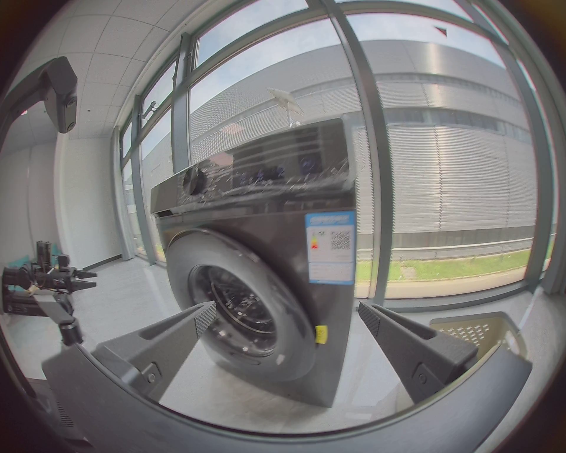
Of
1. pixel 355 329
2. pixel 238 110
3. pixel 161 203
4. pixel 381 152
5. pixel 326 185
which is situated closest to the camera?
pixel 326 185

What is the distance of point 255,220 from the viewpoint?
0.249 meters

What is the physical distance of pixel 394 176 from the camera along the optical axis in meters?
0.614

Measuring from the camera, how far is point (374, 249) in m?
0.700

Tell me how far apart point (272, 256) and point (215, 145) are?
3.870 feet

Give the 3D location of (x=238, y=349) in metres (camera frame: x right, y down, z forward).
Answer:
(-0.147, 0.407, 0.413)

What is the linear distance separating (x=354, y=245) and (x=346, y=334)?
0.177 metres

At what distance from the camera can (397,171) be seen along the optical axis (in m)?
0.602

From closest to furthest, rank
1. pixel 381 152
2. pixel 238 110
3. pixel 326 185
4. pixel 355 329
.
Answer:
pixel 326 185
pixel 381 152
pixel 355 329
pixel 238 110

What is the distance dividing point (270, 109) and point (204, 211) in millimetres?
901

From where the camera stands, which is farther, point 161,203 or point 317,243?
point 161,203

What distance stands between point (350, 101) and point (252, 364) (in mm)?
1267

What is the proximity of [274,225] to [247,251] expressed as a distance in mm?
81

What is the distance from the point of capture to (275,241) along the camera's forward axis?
24.5cm

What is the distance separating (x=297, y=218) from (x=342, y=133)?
0.130 metres

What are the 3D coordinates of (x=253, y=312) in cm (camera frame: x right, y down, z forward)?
(-10.2, 29.7, 47.9)

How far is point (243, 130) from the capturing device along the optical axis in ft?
3.103

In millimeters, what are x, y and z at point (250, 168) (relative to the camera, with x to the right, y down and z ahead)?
(-50, -91, 229)

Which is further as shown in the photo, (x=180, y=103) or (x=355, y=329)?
(x=180, y=103)

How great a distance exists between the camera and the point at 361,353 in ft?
1.813

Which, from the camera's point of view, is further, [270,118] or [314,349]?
[270,118]

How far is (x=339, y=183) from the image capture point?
18.1 centimetres

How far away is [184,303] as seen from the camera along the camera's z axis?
1.361ft
